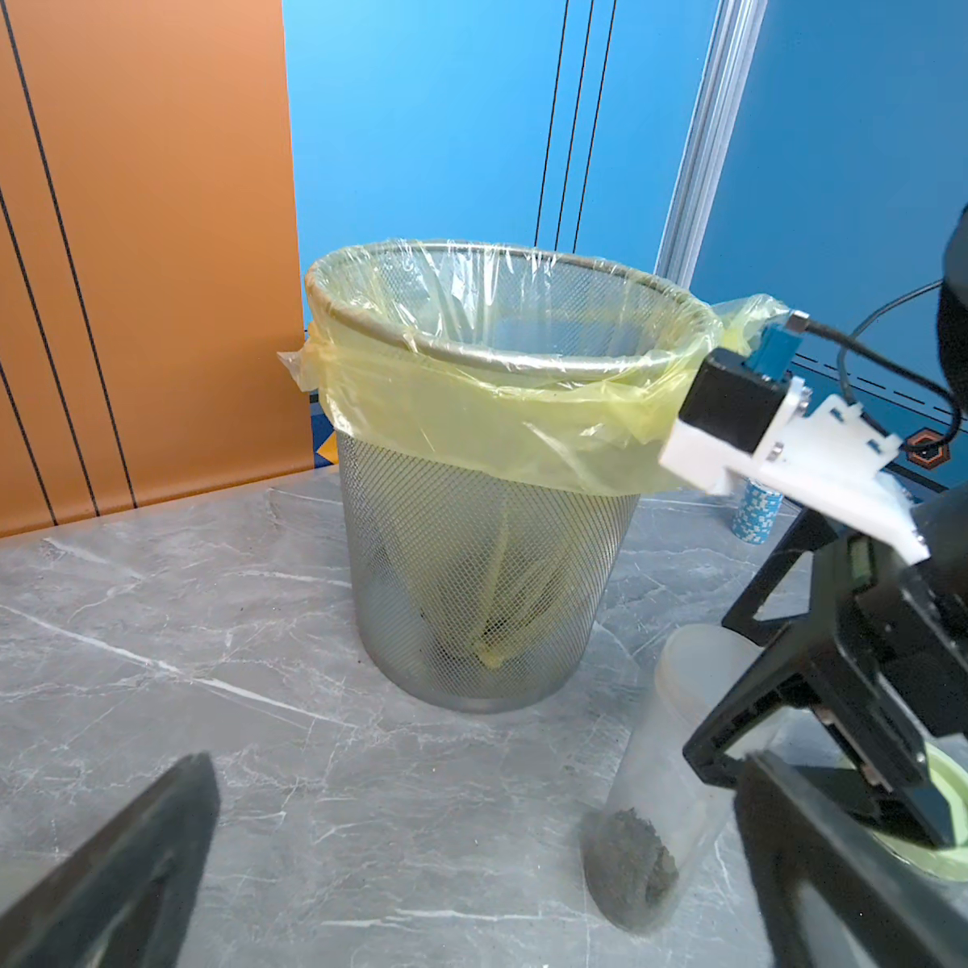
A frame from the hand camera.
Input: Aligning with the tea leaves at <631, 854>. Lateral correction? Vertical correction? Answer in a sentence.
Output: Relative to where the gripper currently aims, the tea leaves at <631, 854> lie 3.1in to the right and 8.3in down.
Input: remaining TCP advance to the tea leaves at <631, 854>? Answer in a sentence.
Output: The forward distance from the fingertips along the tool axis to the tea leaves at <631, 854> is 4.3in.
